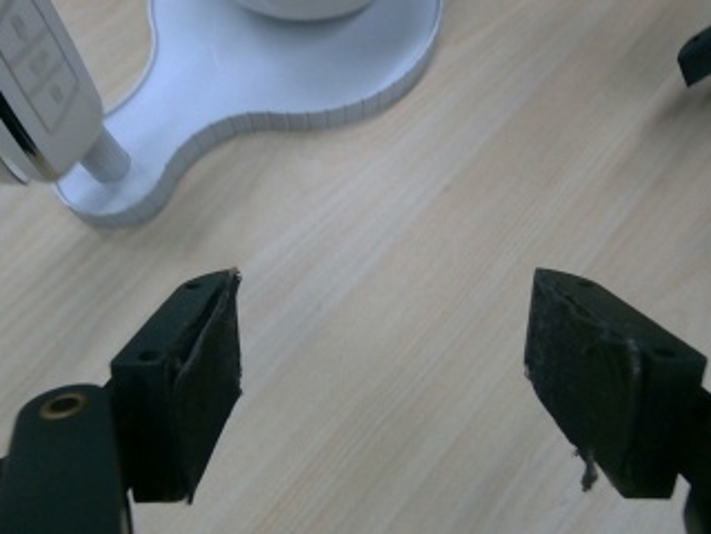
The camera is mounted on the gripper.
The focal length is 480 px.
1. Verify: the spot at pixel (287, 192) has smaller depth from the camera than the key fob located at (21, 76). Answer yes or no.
No.
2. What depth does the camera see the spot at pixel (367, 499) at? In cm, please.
20.9 centimetres.
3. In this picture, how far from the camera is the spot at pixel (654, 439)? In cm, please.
7.0 centimetres.
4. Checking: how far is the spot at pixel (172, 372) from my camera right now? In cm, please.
6.8 centimetres.
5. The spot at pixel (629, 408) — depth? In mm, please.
70 millimetres.
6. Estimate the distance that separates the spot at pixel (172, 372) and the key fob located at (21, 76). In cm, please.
14.8 centimetres.
